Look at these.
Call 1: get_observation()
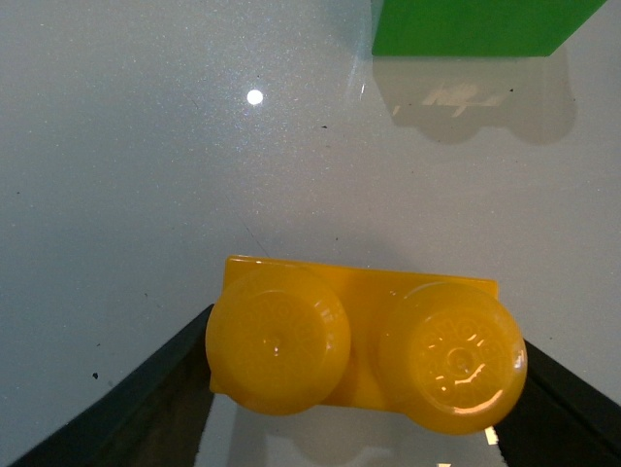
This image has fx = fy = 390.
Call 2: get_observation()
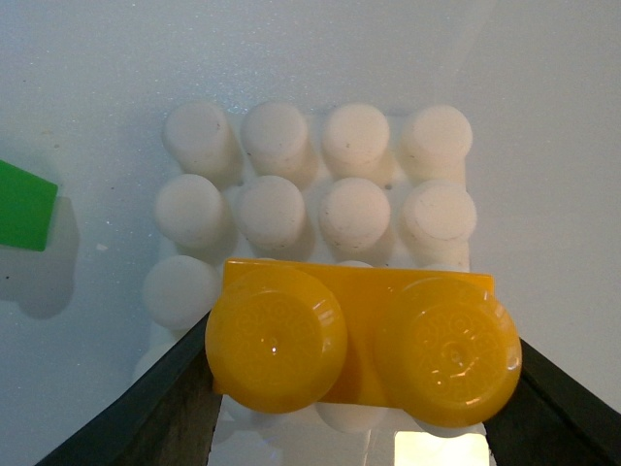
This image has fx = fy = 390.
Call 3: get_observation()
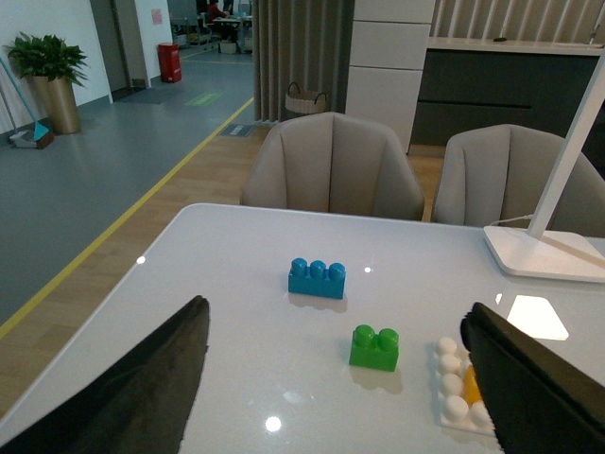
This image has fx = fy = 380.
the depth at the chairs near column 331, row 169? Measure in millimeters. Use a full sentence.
The distance between the lens and the chairs near column 331, row 169 is 1006 mm.

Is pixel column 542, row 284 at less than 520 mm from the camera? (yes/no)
no

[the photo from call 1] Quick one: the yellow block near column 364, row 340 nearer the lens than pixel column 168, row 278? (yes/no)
yes

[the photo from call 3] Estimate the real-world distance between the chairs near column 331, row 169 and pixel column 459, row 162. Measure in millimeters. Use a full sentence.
The estimated distance from pixel column 459, row 162 to the chairs near column 331, row 169 is 331 mm.

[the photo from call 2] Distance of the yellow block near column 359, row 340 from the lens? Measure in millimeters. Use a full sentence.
The camera is separated from the yellow block near column 359, row 340 by 80 mm.

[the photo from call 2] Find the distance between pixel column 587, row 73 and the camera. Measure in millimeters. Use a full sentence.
The distance between the lens and pixel column 587, row 73 is 180 mm.

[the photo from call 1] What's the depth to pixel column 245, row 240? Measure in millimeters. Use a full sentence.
The camera is separated from pixel column 245, row 240 by 131 mm.

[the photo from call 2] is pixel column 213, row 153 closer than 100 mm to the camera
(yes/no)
no

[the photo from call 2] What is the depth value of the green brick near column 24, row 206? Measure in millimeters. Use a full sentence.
The distance between the camera and the green brick near column 24, row 206 comes out to 153 mm.

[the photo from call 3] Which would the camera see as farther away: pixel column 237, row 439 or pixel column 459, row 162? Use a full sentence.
Between pixel column 237, row 439 and pixel column 459, row 162, the greater distance from the camera belongs to pixel column 459, row 162.

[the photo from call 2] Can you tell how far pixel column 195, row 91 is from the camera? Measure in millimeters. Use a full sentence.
The z-distance from the camera to pixel column 195, row 91 is 185 mm.

